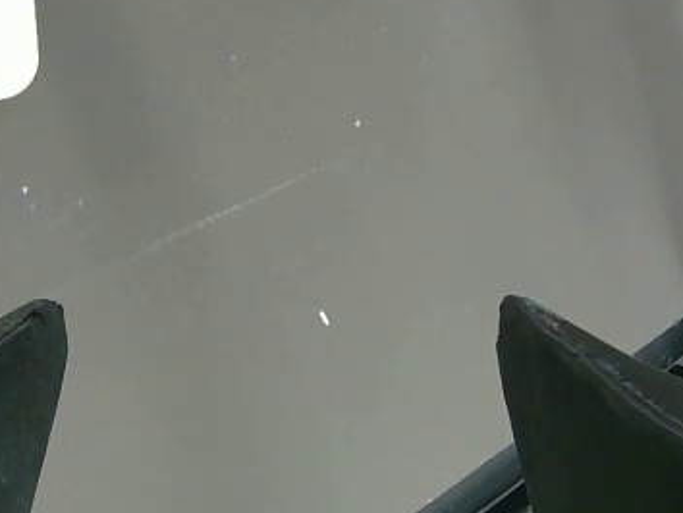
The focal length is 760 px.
- Estimate the camera's range to the surface at (545, 81). Measure in centimetres.
- around 39.8 centimetres
- the depth at the surface at (352, 338) in centimetres?
- around 35.8 centimetres
- Guess how far the surface at (334, 147) is from the lens. Measure in centimetres.
- around 34.0 centimetres
- camera to the surface at (6, 504) distance pls
Measure in centimetres.
- around 11.8 centimetres
- From this vantage point, how far off is the surface at (496, 375) in centimetres?
- around 40.7 centimetres
- What depth would a depth sensor at the camera report for the surface at (168, 378) in centimetres?
- around 31.3 centimetres
